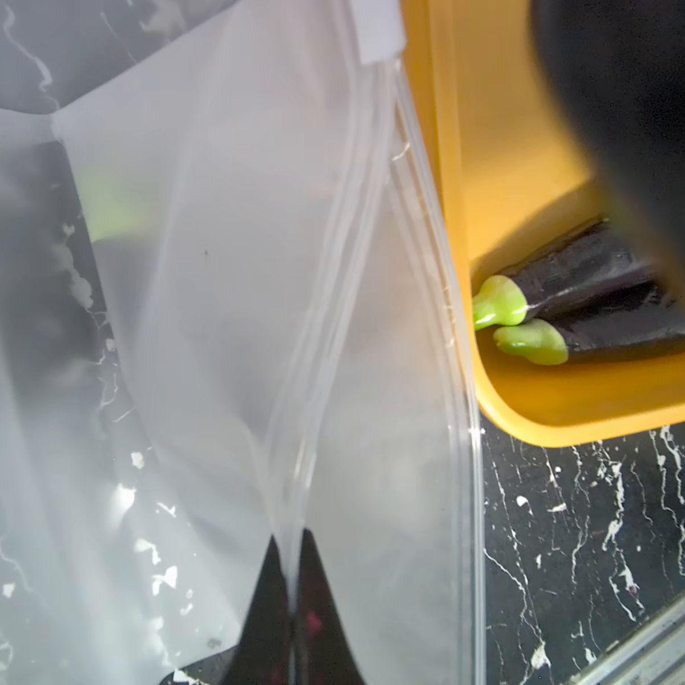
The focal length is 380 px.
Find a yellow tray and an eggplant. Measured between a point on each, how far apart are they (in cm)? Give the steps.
Yellow tray: pixel (520, 191), depth ≈ 21.4 cm
Eggplant: pixel (588, 265), depth ≈ 19.3 cm
Offset across the image ≈ 4.8 cm
Depth offset = 21.4 - 19.3 = 2.1 cm
Straight-line distance = √(offset across the image² + depth offset²) = √(4.8² + 2.1²) = 5.2 cm
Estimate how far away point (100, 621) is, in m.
0.18
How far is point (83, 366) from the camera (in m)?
0.17
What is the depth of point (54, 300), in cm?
16.5
